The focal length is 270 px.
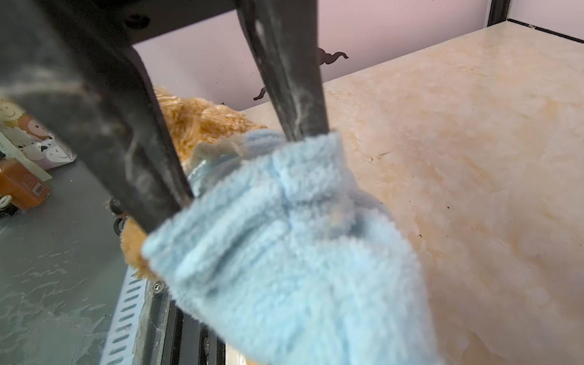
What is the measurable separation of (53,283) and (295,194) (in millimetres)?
487

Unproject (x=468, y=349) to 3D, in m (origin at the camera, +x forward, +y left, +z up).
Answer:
(0.218, -0.147, -0.130)

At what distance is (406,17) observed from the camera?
627mm

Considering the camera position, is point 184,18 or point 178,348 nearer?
point 184,18

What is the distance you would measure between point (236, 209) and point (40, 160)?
0.776 meters

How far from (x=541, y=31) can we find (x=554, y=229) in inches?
19.96

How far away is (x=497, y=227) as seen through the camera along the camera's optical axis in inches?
10.96

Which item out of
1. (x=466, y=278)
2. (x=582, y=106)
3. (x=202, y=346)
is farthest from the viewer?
(x=582, y=106)

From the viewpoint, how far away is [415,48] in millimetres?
671

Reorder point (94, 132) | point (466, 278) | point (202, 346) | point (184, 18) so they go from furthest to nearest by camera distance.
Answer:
point (202, 346)
point (466, 278)
point (184, 18)
point (94, 132)

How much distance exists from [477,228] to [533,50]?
1.453ft

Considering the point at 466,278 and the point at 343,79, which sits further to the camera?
the point at 343,79

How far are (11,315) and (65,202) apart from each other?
211 mm

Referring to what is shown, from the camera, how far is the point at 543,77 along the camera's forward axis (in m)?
0.425

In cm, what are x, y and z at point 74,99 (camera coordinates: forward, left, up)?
(5.4, 3.9, 1.4)

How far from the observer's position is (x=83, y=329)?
341 mm

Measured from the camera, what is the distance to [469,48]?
556 mm

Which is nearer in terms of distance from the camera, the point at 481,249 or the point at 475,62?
the point at 481,249

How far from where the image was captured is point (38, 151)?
62.8cm

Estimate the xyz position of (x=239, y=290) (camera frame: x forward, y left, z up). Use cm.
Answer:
(6.3, 1.1, -2.2)

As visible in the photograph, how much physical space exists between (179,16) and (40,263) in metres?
0.507

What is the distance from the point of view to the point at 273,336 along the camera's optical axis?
0.059 m

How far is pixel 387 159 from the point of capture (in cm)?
39.7
